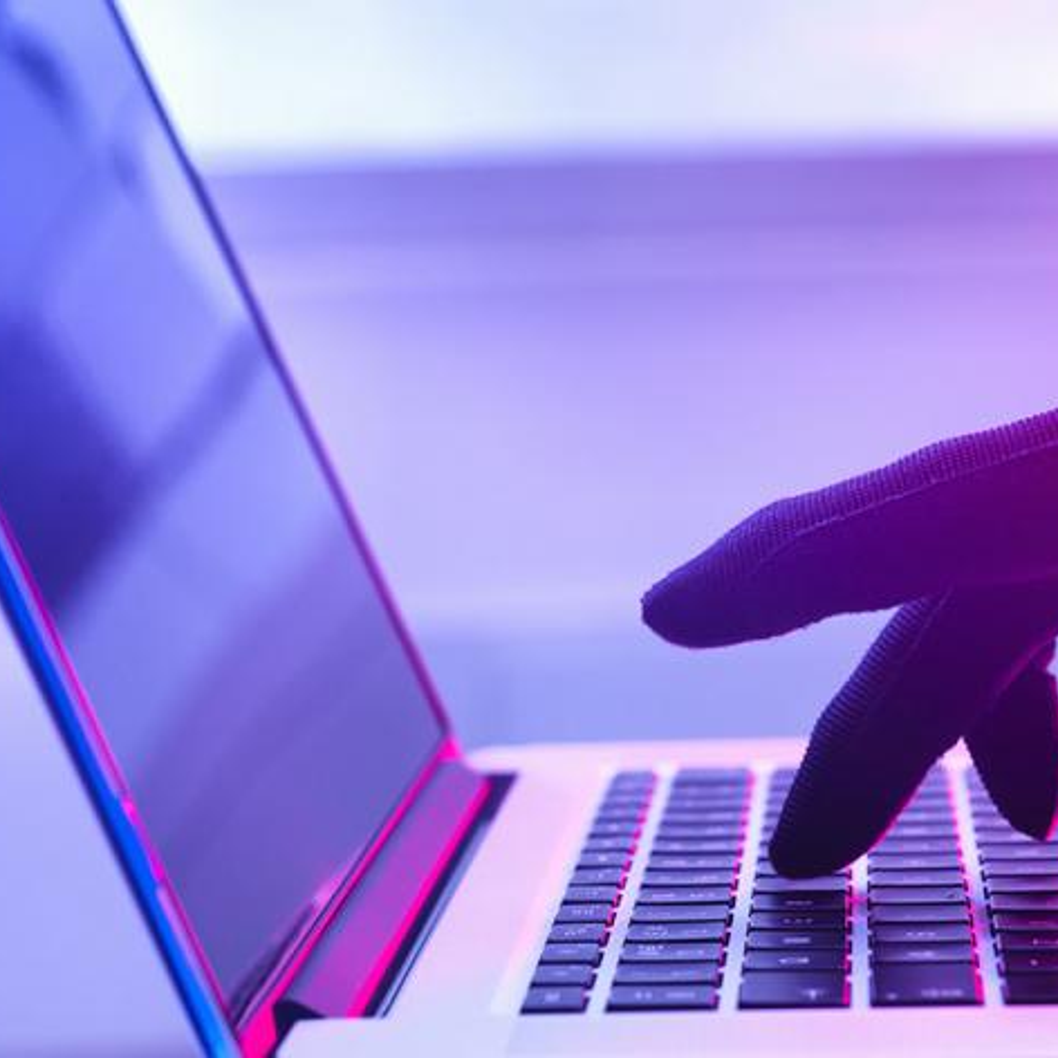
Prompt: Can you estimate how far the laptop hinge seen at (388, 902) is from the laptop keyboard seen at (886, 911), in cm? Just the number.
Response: 8.4

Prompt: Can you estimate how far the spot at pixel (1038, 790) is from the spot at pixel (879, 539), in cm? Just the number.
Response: 7.6

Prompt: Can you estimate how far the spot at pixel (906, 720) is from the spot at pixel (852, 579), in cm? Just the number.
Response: 4.2

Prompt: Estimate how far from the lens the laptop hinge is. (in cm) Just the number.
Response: 50.1

